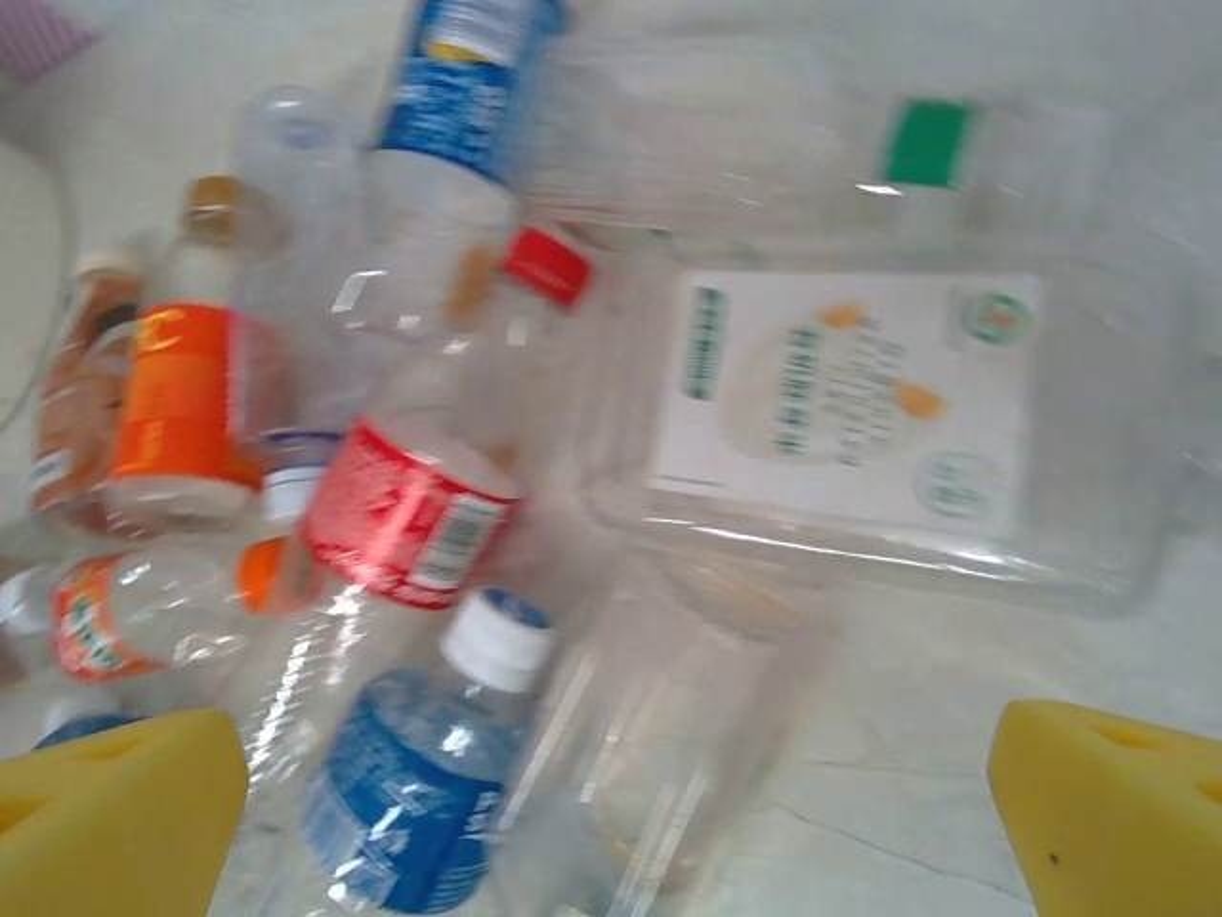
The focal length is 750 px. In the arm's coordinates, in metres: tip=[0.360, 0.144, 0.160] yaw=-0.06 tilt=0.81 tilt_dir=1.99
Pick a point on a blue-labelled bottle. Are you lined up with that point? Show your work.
Blue-labelled bottle: pixel (409, 793)
Where the gripper would land, going straight down: (831, 685)
Gap right in the picture ≈ -0.108 m
Gap up in the picture ≈ -0.027 m
Picture right, in the arm's axes = (cos(yaw), sin(yaw)) = (cos(-0.06), sin(-0.06)) = (0.998, -0.060)
Picture up, in the arm's axes = (-sin(yaw), cos(yaw)) = (0.060, 0.998)
Move = gap right × picture right + gap up × picture up = -0.108 × (0.998, -0.060) + (-0.027) × (0.060, 0.998) = (-0.109, -0.020) m
Goal = tip + move = (0.360, 0.144) + (-0.109, -0.020) = (0.251, 0.124) m
Distance to move = √((-0.109)² + (-0.020)²) = 0.111 m
Lined up (within 0.02 m)? 0.111 ≥ 0.02, so no
